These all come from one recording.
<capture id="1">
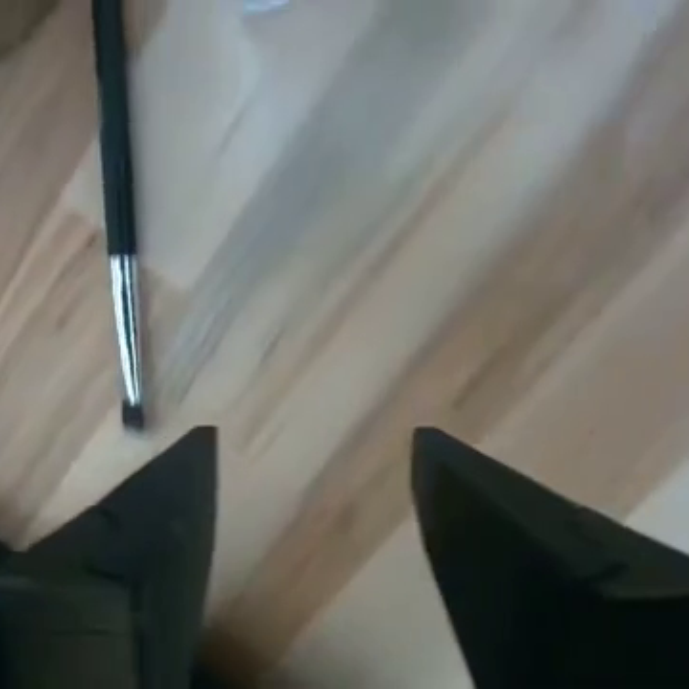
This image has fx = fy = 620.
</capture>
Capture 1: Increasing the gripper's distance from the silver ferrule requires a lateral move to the right.
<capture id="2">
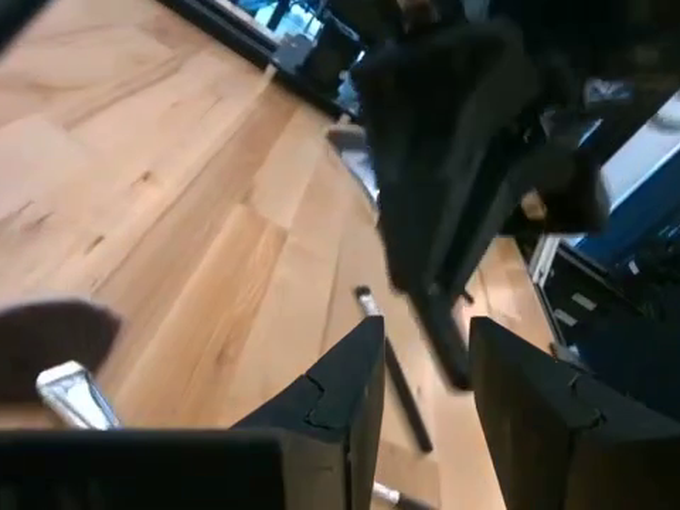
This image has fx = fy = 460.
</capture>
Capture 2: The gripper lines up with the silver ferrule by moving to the left.
